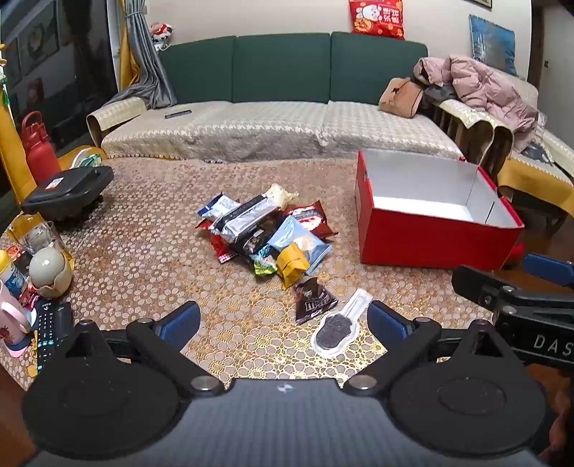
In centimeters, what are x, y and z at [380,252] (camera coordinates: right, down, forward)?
(14.4, 1.9, 38.7)

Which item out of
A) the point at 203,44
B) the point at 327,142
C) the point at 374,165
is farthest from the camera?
the point at 203,44

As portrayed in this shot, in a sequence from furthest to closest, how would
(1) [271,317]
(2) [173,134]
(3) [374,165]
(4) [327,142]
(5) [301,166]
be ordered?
(2) [173,134]
(4) [327,142]
(5) [301,166]
(3) [374,165]
(1) [271,317]

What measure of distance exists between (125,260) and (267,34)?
163.6cm

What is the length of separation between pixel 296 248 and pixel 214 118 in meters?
1.11

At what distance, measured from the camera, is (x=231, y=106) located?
1379mm

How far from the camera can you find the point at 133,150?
1251 mm

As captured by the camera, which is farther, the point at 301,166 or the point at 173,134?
the point at 173,134

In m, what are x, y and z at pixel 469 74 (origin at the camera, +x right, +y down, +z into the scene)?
(0.922, -0.824, 0.910)

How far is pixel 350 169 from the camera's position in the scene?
0.65m

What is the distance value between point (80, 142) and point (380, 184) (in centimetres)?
199.7

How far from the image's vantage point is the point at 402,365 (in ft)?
0.21

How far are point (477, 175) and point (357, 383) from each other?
0.58 meters

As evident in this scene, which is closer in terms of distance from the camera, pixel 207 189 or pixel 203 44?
pixel 207 189

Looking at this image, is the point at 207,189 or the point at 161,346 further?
the point at 207,189

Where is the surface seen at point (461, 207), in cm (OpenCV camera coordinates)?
(40.1, -7.4, 51.2)

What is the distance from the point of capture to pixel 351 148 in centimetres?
106.4

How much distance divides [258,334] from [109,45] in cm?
223.9

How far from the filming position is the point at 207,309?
35.3 cm

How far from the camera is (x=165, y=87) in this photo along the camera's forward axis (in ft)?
4.86

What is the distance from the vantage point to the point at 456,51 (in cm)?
118.4

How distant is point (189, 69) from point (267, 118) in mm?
903

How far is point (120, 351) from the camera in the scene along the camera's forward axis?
0.09 metres
